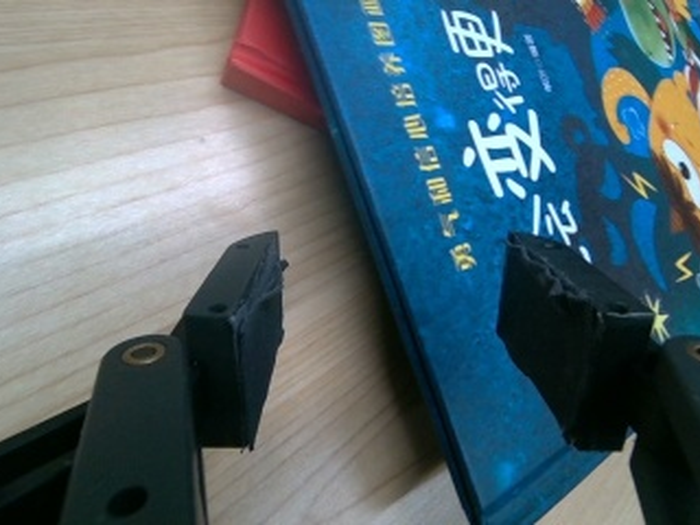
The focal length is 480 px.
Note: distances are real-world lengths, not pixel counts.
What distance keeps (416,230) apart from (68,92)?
0.298 feet

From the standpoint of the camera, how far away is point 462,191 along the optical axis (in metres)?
0.138

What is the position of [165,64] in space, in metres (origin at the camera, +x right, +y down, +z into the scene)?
(-0.050, -0.054, 0.127)

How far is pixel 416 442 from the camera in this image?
0.139 m

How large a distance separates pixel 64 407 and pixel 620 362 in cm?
10.5

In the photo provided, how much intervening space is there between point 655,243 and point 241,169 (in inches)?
6.64

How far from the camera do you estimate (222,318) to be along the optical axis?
67 millimetres

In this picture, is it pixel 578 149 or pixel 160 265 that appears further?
pixel 578 149

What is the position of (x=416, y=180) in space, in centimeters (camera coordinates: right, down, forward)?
(1.8, -2.2, 12.6)

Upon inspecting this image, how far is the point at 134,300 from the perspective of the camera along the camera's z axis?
0.359ft

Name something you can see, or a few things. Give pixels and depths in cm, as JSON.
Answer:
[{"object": "blue cover", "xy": [539, 165], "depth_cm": 16.8}]

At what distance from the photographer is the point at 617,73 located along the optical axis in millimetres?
213

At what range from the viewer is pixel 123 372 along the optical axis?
63 millimetres

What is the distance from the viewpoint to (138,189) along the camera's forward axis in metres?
0.116

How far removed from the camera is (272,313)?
8.9 centimetres

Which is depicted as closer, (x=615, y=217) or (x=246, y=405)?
(x=246, y=405)

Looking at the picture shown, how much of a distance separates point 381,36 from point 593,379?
10.8cm

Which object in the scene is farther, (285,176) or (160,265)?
(285,176)
